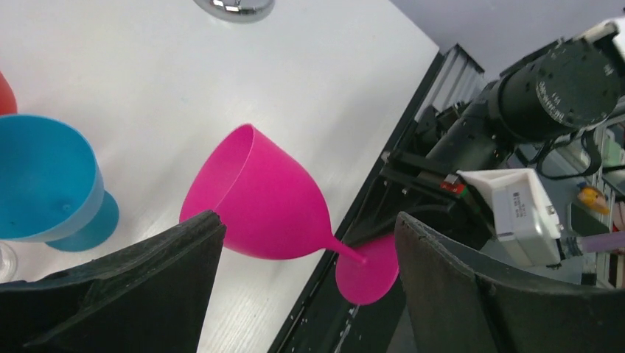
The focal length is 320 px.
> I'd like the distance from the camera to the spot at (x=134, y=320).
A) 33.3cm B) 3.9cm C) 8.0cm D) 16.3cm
C) 8.0cm
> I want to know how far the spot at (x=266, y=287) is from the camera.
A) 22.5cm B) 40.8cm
B) 40.8cm
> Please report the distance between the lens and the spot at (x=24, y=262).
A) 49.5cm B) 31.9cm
B) 31.9cm
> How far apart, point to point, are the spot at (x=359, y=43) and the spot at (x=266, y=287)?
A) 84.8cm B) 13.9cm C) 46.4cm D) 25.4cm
C) 46.4cm
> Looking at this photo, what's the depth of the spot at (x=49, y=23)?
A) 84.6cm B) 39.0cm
B) 39.0cm
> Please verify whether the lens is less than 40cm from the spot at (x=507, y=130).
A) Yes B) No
A) Yes
